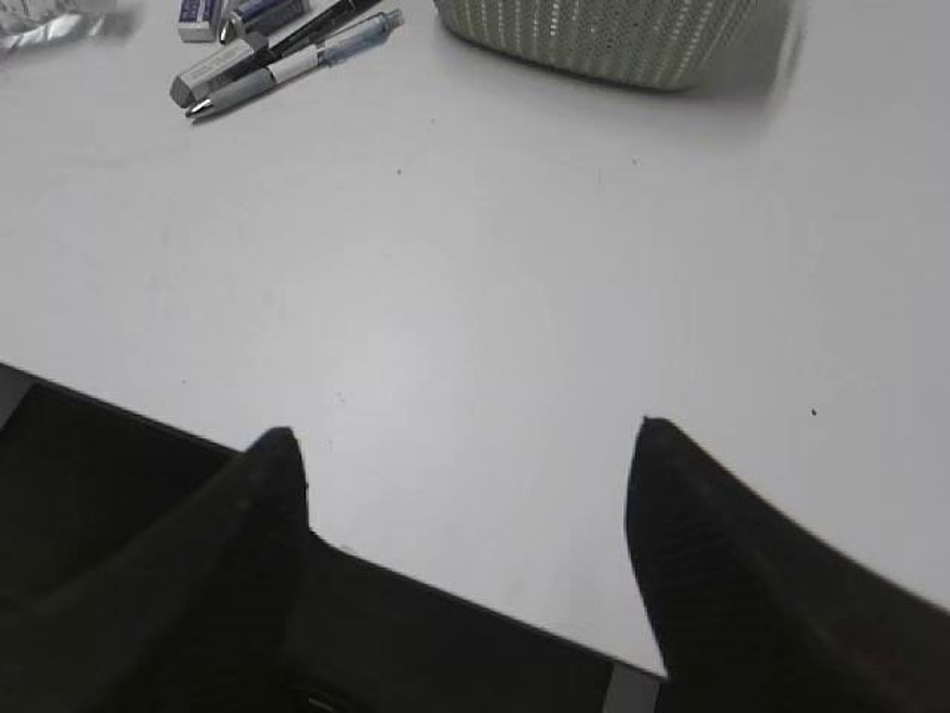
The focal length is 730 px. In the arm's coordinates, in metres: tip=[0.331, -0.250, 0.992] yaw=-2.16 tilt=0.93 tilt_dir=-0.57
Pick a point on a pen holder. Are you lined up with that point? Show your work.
Pen holder: at (641, 43)
Where the gripper would land if lowered vertically: (477, 637)
Error right in the picture ≈ 0.096 m
Error up in the picture ≈ 0.295 m
Picture right, in the arm's axes = (cos(yaw), sin(yaw)) = (cos(-2.16), sin(-2.16)) = (-0.556, -0.831)
Picture up, in the arm's axes = (-sin(yaw), cos(yaw)) = (0.831, -0.556)
Move = error right * picture right + error up * picture up = 0.096 * (-0.556, -0.831) + 0.295 * (0.831, -0.556) = (0.192, -0.244) m
New position = tip + move = (0.331, -0.250) + (0.192, -0.244) = (0.523, -0.494) m
Distance to move = sqrt(0.192^2 + (-0.244)^2) = 0.310 m
Lined up (within 0.02 m)? 0.310 >= 0.02, so no
